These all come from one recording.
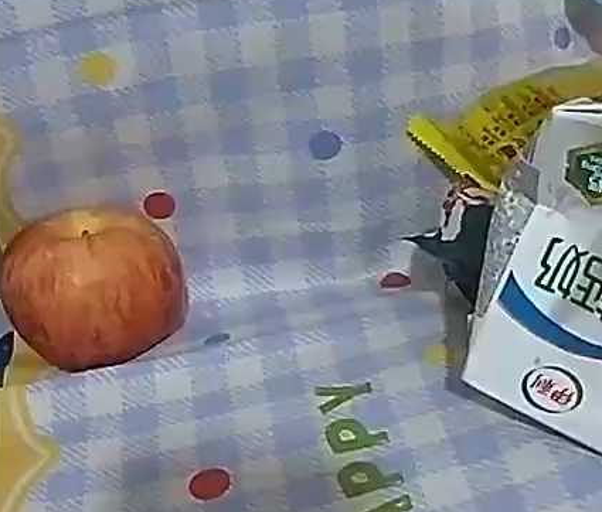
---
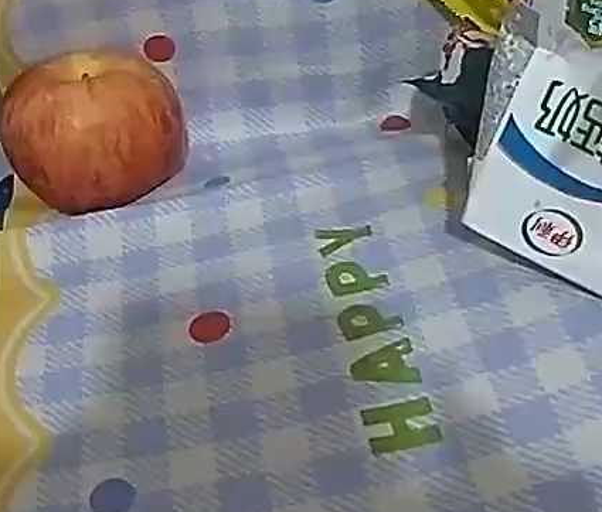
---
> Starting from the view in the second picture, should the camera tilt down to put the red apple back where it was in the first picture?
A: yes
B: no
B
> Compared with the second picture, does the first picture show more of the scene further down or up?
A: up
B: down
A
